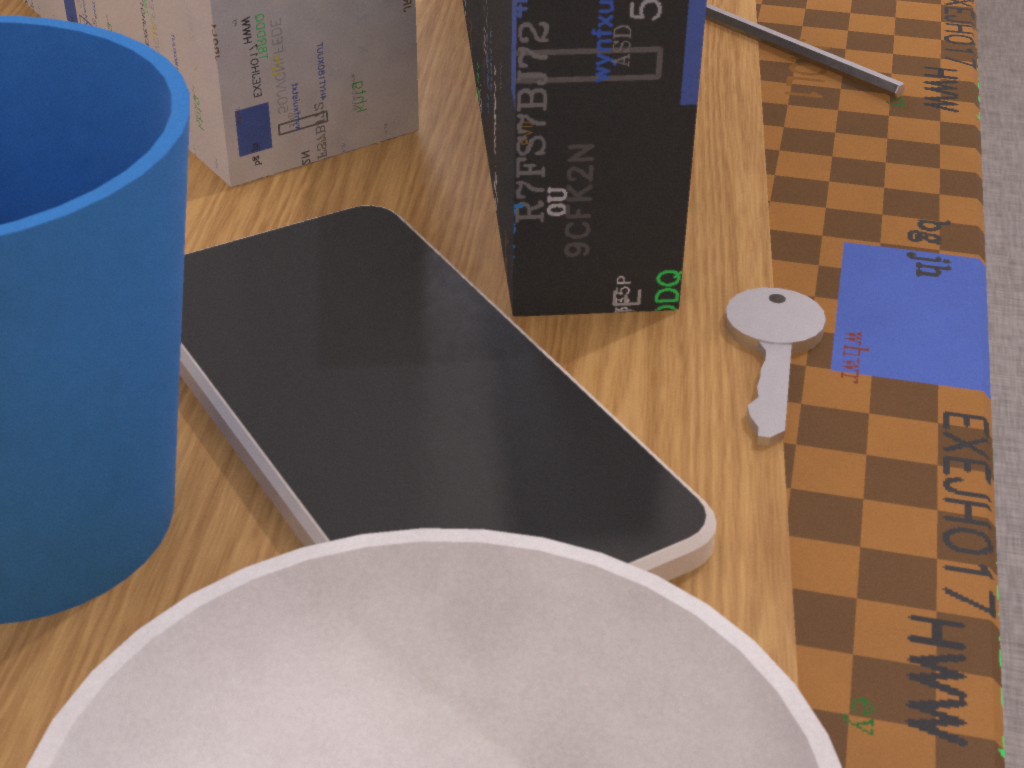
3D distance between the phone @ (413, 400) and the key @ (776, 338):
9 cm
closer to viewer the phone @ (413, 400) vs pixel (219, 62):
the phone @ (413, 400)
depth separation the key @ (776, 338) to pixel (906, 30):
15 cm
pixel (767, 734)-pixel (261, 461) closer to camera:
pixel (767, 734)
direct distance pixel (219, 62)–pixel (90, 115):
10 cm
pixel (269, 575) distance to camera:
24 cm
